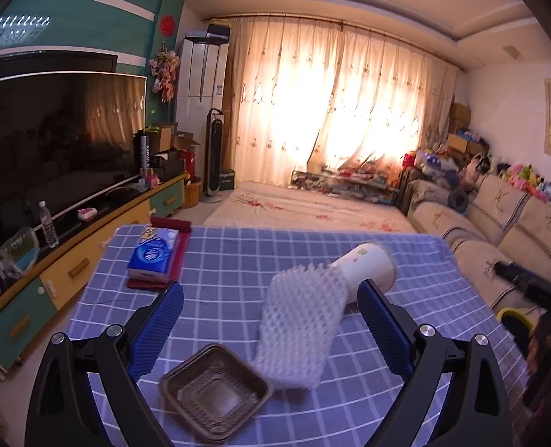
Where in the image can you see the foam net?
(299, 330)

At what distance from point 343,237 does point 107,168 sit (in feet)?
5.42

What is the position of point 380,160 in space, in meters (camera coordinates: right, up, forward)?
(1.323, 0.790, 2.536)

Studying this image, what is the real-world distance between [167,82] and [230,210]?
4.638 feet

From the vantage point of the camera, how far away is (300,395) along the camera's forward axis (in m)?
0.15

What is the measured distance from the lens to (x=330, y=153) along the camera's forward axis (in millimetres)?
2608

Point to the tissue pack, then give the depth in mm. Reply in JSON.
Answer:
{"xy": [154, 253], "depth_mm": 252}

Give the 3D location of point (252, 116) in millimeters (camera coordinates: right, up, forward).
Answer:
(-266, 1293, 2495)

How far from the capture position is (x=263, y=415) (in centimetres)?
13.4

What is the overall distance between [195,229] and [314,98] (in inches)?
100.69

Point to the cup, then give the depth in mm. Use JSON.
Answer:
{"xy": [369, 271], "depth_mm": 251}

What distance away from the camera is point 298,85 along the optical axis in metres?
2.29

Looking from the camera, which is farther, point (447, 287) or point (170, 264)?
point (447, 287)

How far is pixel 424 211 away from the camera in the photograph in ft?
5.65

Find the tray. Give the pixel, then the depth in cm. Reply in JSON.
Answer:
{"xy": [216, 392], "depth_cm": 14.6}

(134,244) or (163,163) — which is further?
(163,163)

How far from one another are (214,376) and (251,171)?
2.73 m

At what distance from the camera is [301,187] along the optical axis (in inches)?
99.46

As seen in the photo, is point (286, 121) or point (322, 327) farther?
point (286, 121)

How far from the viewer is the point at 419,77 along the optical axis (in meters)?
1.95

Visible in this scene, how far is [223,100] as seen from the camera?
2279 millimetres
